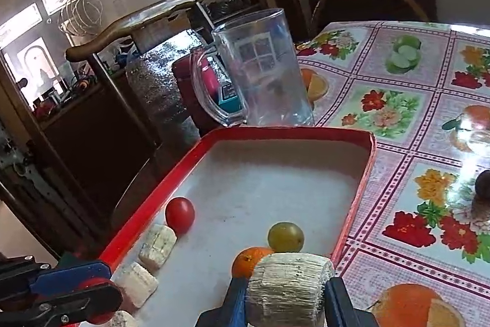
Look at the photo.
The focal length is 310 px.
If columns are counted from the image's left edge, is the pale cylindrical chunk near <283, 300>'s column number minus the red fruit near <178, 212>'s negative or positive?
positive
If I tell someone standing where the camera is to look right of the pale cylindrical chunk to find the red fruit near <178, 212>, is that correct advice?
no
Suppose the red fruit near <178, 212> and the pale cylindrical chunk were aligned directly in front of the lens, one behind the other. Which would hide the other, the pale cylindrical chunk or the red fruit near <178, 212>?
the pale cylindrical chunk
